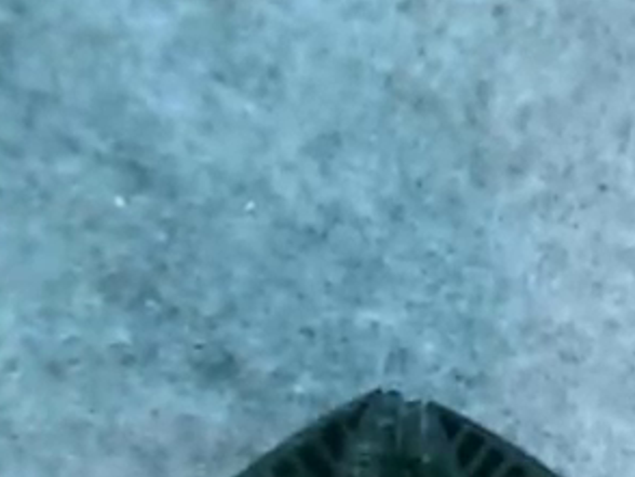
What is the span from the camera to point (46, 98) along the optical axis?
0.127 m

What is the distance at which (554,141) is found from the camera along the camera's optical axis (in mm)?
120

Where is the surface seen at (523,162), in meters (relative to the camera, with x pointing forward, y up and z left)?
(0.121, 0.010, -0.026)

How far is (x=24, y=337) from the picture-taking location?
0.428 feet

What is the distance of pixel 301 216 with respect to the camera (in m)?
0.125

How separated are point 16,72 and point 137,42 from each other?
0.049ft

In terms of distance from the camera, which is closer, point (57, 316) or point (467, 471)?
point (467, 471)

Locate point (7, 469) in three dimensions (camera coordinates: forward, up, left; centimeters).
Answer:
(13.3, -3.0, 3.9)

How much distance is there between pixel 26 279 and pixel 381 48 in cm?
5.3

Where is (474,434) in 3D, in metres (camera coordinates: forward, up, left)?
(0.110, -0.023, -0.018)

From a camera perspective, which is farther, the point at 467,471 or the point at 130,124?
the point at 130,124

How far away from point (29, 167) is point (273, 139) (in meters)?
0.030

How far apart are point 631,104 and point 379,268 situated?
3.8 cm

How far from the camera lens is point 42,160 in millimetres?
128

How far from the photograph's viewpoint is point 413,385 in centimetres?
12.5

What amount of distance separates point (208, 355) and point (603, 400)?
0.051m

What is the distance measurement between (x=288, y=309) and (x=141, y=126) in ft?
0.095

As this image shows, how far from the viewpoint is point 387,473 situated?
10.9 centimetres

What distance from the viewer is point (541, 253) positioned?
122 millimetres

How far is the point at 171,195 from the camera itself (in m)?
0.126
